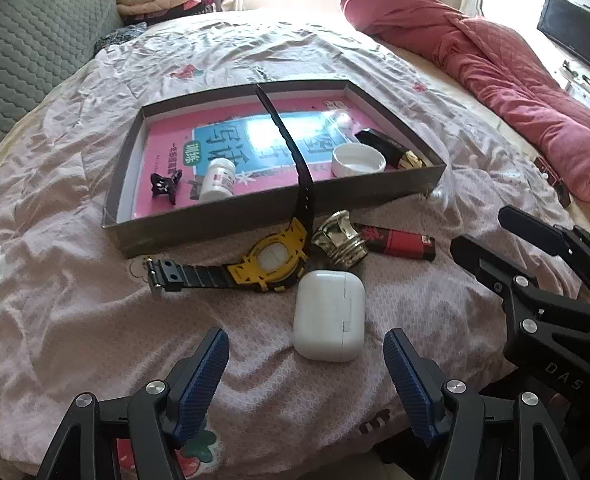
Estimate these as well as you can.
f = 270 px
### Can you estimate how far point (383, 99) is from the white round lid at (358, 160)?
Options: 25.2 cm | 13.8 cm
25.2 cm

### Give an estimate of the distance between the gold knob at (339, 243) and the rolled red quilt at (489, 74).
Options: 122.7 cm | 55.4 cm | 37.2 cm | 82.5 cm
82.5 cm

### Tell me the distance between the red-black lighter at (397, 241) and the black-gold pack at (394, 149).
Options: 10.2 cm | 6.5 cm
10.2 cm

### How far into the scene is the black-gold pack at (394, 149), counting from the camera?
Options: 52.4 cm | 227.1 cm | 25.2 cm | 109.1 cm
25.2 cm

